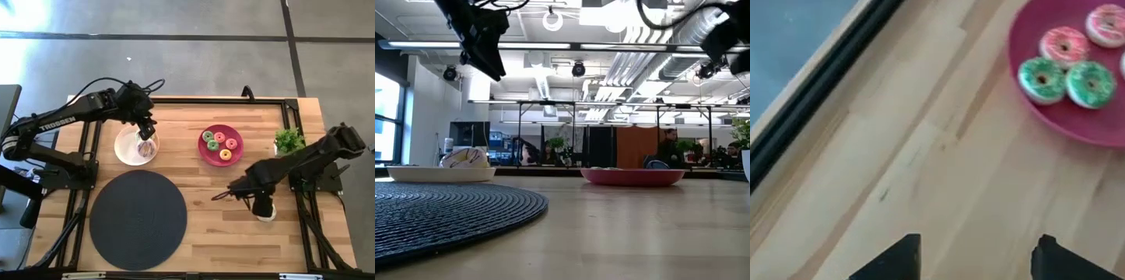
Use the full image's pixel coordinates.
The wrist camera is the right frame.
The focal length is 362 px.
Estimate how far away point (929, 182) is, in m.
0.344
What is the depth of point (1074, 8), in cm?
40.2
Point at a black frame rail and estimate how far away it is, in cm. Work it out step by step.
Location: (758, 156)
Edges: (751, 143), (774, 162)
Size in the image = sqrt((774 - 751)^2 + (162 - 143)^2) = 30 px
Real size ≈ 2.7 cm
Distance from the camera = focal length * real size / size in the image = 362 * 2.7 / 30 = 32.6 cm
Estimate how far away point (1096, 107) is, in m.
0.357
